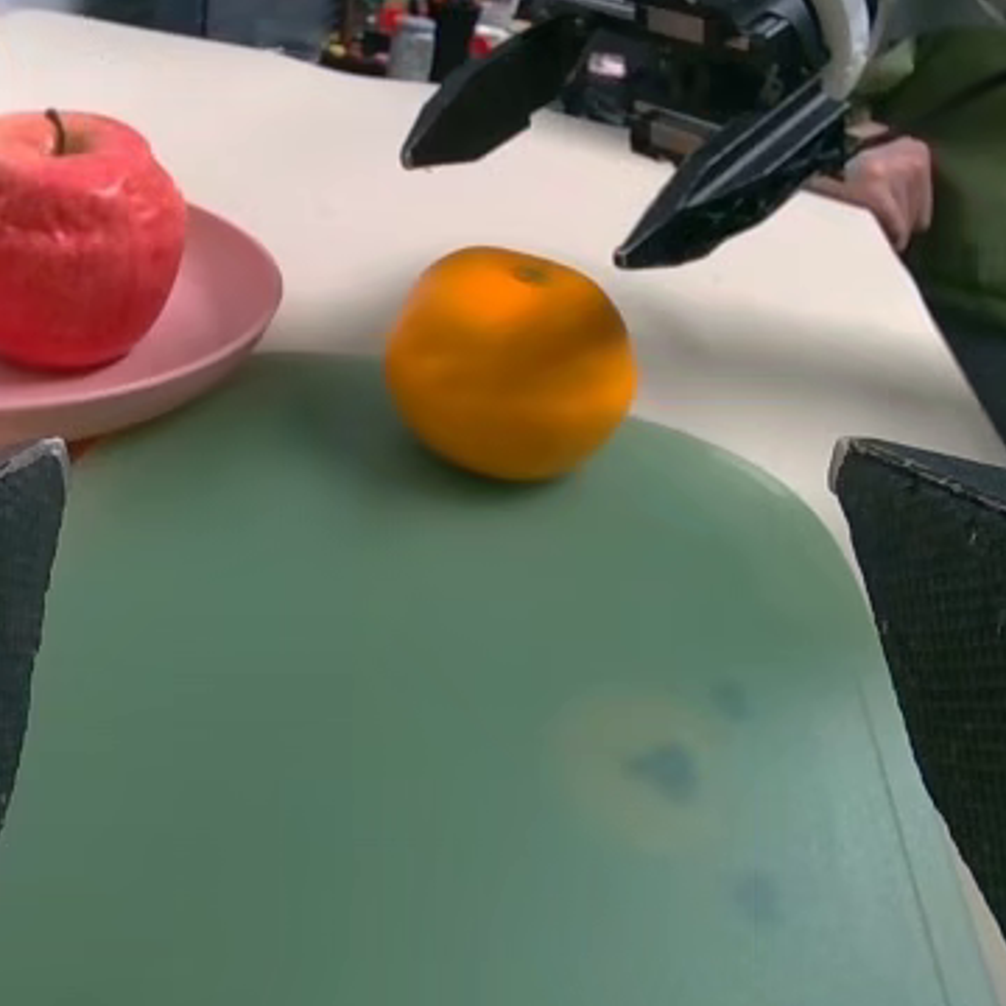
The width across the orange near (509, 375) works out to 7.0 cm.
